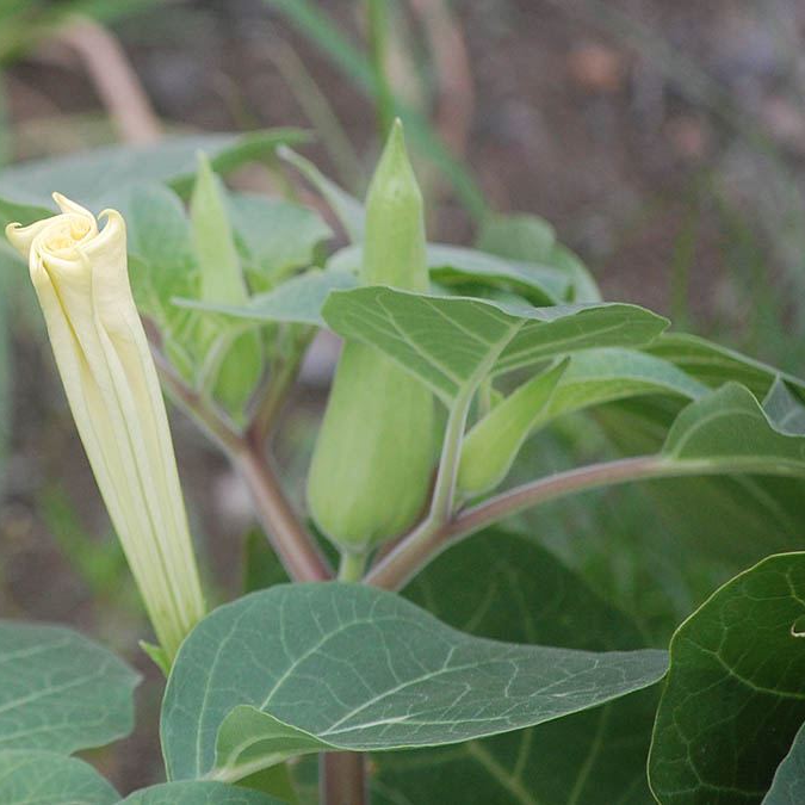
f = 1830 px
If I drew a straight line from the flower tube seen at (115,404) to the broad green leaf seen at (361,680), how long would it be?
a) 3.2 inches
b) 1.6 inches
a)
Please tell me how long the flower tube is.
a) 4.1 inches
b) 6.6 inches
a)
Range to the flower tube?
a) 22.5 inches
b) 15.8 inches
b)
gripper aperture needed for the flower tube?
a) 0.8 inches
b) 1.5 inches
a)
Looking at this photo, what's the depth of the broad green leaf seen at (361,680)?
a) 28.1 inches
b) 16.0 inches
b)
